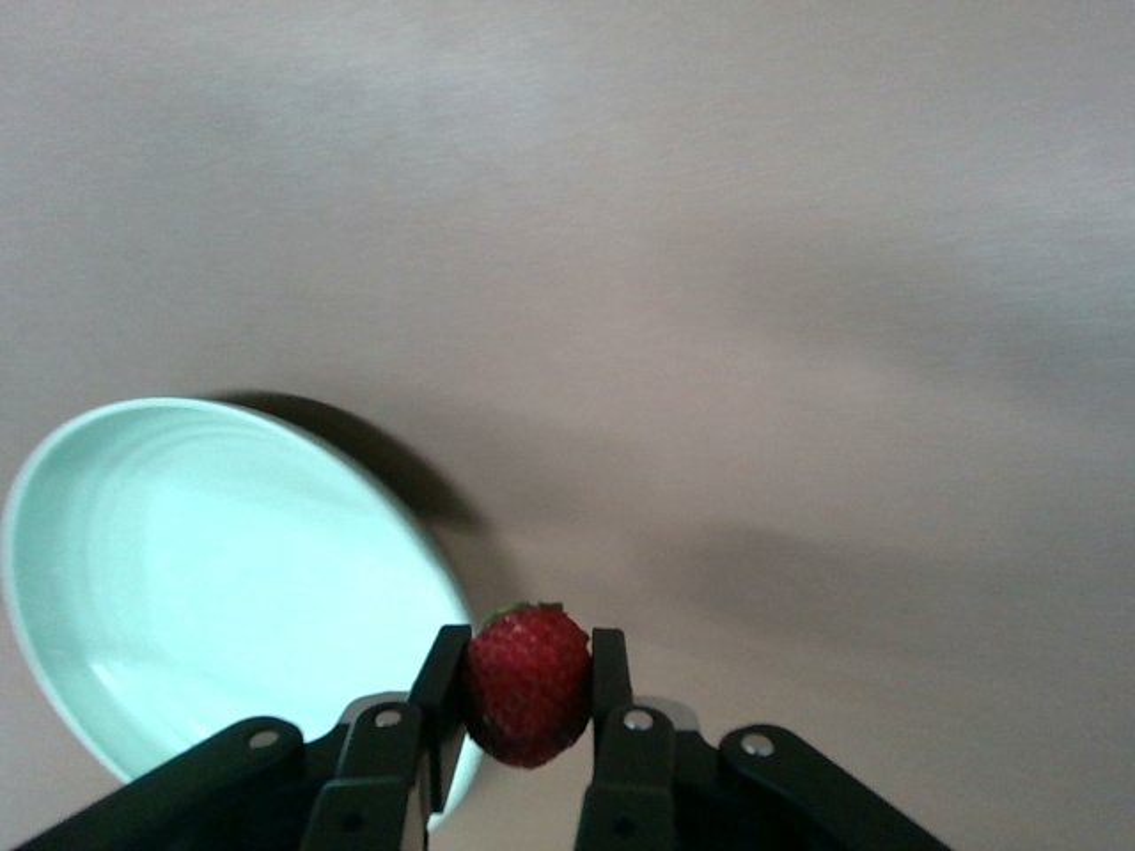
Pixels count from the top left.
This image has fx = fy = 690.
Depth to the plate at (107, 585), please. About 282 millimeters.
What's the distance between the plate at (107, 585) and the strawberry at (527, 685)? About 239 millimeters.
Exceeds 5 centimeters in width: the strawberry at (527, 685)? No.
